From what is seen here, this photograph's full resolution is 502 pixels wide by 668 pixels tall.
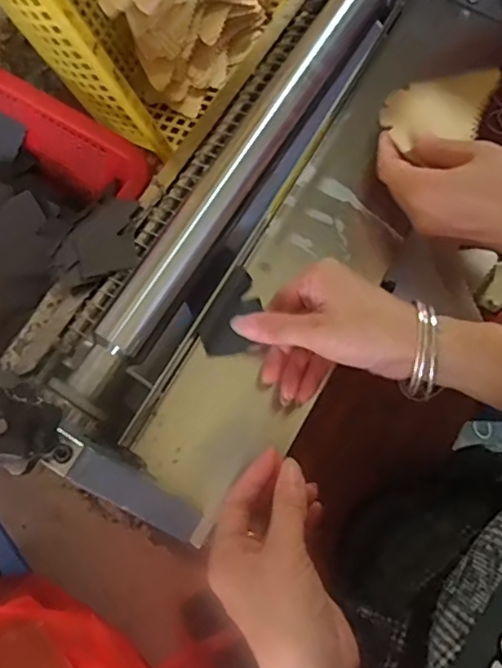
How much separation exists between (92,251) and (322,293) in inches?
8.85

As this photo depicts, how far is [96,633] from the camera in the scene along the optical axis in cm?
37.4

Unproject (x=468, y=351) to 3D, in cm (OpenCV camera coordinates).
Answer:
(13.2, 0.9, 36.3)

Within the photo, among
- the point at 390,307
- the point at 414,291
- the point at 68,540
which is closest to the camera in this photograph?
the point at 390,307

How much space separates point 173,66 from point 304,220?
0.326 meters

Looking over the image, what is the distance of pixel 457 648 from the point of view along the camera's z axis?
288 mm

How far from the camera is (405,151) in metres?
0.439

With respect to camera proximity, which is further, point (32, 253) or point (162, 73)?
point (162, 73)

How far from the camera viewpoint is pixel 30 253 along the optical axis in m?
0.564

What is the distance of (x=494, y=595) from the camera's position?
0.291m

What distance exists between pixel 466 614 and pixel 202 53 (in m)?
0.618

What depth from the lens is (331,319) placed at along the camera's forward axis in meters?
0.369

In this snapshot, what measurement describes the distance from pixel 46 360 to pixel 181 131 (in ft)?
1.117

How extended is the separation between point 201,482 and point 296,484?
0.083 meters

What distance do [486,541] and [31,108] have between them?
0.531 m

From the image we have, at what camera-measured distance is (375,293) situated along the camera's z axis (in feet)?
1.223

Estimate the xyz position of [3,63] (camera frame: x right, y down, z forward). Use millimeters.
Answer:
(-332, -364, 720)

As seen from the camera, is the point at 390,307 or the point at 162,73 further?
the point at 162,73

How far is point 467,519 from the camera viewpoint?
43.6cm

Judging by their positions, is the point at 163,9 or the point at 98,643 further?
the point at 163,9

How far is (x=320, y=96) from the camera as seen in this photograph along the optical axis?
455mm

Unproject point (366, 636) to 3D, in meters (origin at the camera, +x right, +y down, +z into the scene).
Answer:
(0.078, 0.206, 0.421)

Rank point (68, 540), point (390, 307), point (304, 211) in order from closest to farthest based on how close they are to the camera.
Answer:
point (390, 307)
point (304, 211)
point (68, 540)
